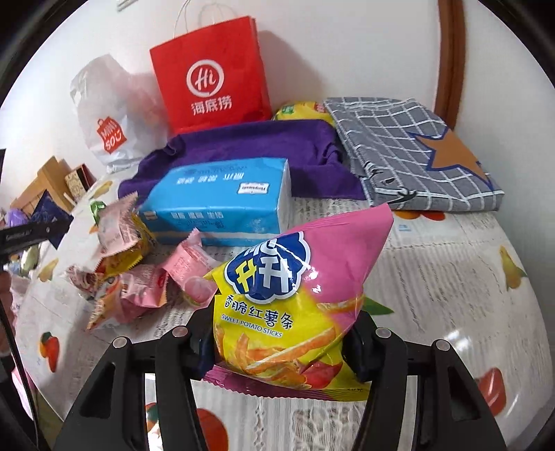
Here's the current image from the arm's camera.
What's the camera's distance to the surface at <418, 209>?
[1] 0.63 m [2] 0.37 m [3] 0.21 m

[3]

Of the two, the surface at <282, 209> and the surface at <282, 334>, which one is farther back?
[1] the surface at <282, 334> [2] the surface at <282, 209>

[2]

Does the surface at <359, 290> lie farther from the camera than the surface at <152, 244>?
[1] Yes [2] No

[2]

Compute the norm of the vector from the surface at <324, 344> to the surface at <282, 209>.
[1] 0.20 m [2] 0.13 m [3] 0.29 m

[2]

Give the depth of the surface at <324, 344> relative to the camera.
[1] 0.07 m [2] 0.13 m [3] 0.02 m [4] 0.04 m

[1]

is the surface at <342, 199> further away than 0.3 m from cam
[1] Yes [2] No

[2]

